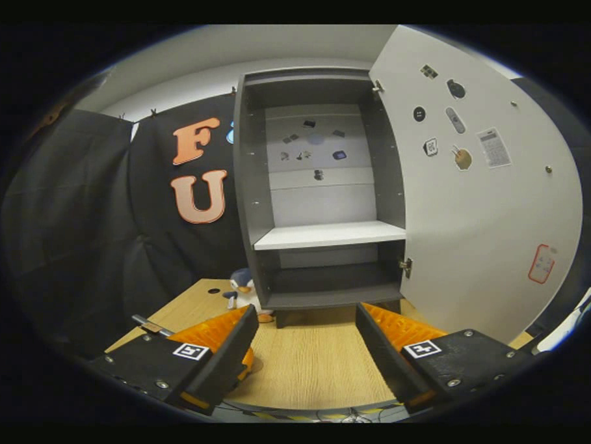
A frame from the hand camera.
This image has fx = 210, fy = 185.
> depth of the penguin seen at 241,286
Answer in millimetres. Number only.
620
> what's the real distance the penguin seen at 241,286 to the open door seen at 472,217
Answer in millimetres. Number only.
634
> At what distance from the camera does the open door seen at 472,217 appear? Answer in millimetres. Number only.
212
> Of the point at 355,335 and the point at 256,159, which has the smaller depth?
point at 355,335
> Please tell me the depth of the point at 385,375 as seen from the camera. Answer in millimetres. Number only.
67
